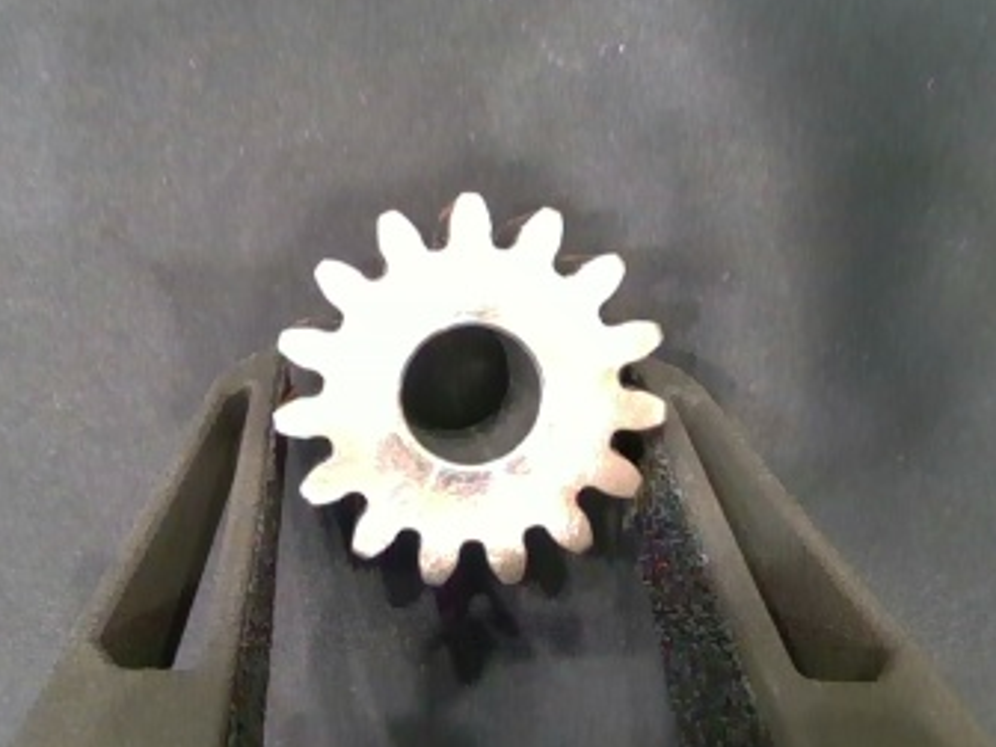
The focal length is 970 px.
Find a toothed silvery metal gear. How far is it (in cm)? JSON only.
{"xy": [472, 404], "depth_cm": 12.6}
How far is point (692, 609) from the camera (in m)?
0.094
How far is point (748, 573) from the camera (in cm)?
8.7
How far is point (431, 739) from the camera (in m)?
0.143
